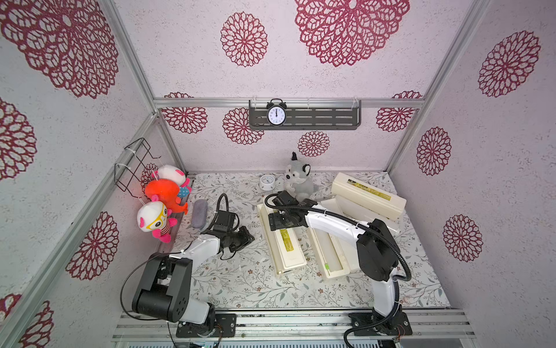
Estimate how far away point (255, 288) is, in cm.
84.1
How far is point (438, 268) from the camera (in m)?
0.89
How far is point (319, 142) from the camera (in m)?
1.15
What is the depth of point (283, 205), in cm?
73.0
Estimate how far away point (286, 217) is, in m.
0.75
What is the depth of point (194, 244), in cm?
57.1
